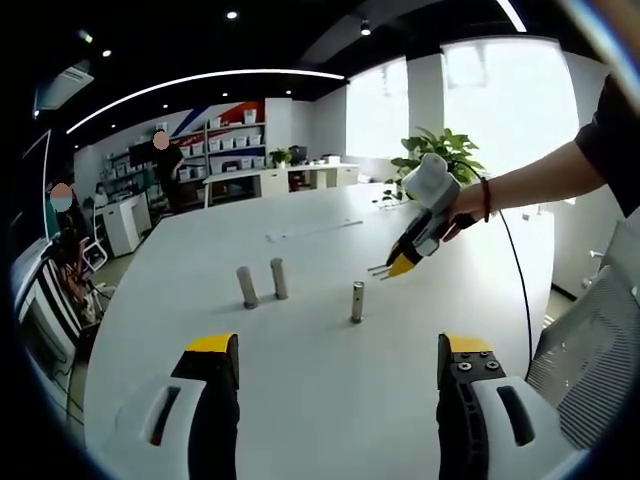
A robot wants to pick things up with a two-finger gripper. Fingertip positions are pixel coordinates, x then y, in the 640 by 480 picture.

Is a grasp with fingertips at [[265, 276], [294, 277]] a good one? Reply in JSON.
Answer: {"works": true}

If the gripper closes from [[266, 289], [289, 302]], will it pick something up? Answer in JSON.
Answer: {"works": false, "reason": "misses"}

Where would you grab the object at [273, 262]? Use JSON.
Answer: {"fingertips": [[266, 279], [292, 275]]}

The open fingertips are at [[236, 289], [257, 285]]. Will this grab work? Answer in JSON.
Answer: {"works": true}

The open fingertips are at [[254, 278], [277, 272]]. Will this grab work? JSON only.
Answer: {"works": false, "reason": "misses"}

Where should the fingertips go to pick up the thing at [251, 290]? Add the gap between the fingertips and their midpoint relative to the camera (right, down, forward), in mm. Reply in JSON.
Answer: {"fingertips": [[234, 289], [259, 283]], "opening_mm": 41, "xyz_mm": [-131, 65, 297]}

